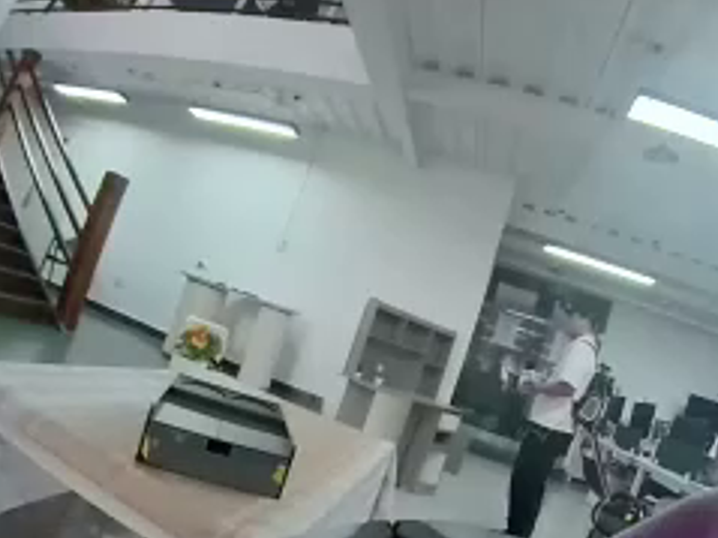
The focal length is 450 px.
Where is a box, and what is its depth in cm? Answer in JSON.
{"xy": [220, 431], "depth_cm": 59.6}
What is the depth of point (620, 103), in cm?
255.4
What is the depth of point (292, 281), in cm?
419.8
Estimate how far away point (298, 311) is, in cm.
415.5
